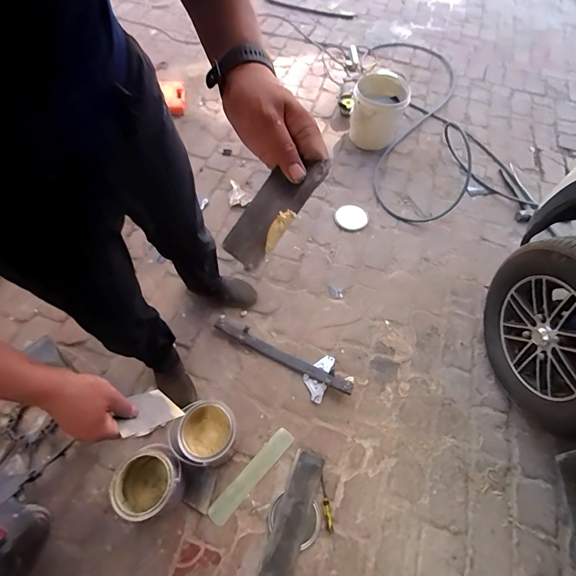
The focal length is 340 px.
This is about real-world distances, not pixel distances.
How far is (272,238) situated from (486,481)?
1.124 meters

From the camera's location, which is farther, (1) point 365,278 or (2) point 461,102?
(2) point 461,102

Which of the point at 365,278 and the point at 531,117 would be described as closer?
the point at 365,278

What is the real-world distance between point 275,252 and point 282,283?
152mm

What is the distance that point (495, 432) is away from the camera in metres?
1.108

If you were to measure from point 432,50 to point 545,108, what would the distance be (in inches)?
32.67

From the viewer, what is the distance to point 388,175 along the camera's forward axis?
1715mm

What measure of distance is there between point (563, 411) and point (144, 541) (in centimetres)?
118.6

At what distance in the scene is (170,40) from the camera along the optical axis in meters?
2.190

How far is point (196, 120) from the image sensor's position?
6.368ft

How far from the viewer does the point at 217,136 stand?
183.7cm

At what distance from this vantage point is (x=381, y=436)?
1088 mm

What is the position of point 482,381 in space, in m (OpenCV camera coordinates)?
(0.683, 0.328, 1.195)

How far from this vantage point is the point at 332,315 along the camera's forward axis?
4.313 ft

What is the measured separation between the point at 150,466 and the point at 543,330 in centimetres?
122.2

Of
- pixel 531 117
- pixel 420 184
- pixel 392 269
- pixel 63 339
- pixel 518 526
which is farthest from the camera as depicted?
pixel 531 117

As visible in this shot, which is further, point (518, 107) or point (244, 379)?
point (518, 107)

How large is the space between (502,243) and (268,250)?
4.966ft

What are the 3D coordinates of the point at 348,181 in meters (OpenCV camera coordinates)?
(0.291, -0.511, 1.627)

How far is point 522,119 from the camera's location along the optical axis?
196.0cm

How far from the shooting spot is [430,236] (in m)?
1.520

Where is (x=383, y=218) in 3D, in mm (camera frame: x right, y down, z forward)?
(440, -321, 1565)

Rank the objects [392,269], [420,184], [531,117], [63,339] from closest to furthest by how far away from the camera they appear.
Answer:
[63,339]
[392,269]
[420,184]
[531,117]
